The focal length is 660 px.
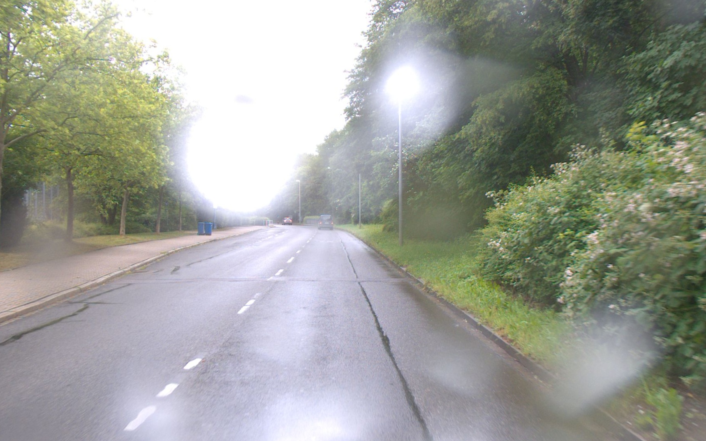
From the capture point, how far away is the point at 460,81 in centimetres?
2496

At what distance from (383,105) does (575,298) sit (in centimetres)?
2732

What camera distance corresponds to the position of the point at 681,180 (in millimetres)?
5319

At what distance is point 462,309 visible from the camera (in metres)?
10.9

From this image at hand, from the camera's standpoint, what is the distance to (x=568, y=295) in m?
7.20

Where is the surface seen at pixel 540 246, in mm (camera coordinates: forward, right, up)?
(9134, 2583, -344)

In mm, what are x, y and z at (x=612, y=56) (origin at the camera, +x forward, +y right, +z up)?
(17715, 6925, 4170)

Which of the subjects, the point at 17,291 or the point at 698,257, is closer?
the point at 698,257

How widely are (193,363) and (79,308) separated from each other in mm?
5466

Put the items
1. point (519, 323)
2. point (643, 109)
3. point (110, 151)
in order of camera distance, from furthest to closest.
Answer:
point (110, 151), point (643, 109), point (519, 323)

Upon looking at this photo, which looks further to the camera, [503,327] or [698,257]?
[503,327]

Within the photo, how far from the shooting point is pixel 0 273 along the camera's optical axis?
17320 mm

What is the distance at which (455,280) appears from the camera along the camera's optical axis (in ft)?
43.4

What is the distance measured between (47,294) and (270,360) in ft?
24.7

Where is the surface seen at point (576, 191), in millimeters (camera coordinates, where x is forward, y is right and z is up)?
(8962, 3013, 373)

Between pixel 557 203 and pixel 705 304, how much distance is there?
16.0 ft

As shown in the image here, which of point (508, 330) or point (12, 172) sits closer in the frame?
point (508, 330)

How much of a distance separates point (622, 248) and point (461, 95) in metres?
17.6

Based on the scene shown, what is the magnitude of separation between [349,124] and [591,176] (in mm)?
28999

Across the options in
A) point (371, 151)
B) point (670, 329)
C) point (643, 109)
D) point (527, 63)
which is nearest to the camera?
point (670, 329)

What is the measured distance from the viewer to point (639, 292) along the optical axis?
5853 mm

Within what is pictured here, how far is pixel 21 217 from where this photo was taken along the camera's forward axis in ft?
94.4

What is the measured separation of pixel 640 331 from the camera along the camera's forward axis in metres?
5.84
